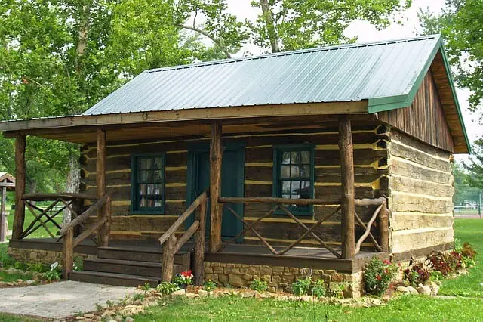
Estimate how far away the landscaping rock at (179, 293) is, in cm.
1018.0
